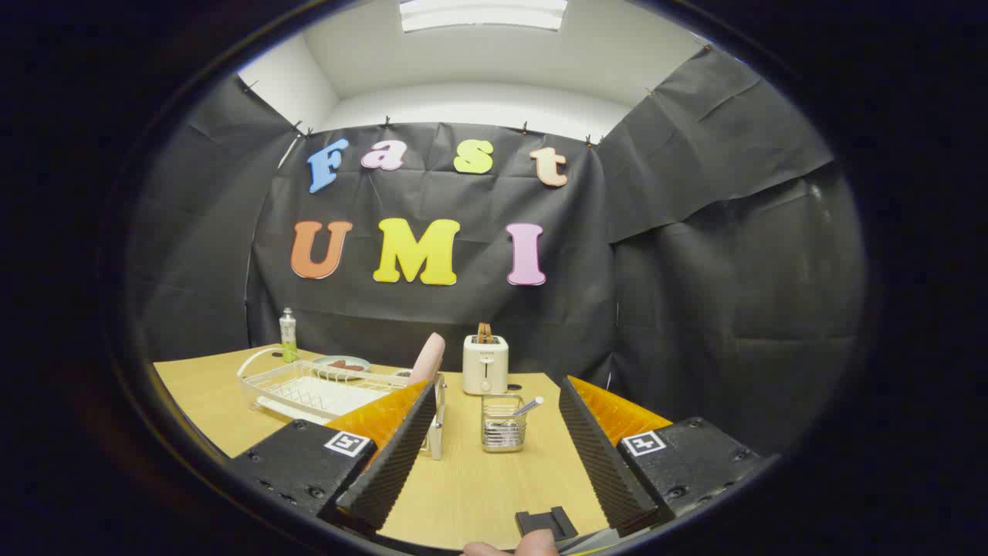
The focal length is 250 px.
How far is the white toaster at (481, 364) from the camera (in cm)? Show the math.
Real size ≈ 12.0 cm
Endpoints: (462, 364), (507, 366)
Size in the image = √((507 − 462)² + (366 − 364)²) = 45 px
Depth = focal length × real size / size in the image = 250 × 12.0 / 45 = 66.7 cm
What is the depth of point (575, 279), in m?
1.054
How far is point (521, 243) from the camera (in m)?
1.030
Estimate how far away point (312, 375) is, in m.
0.511
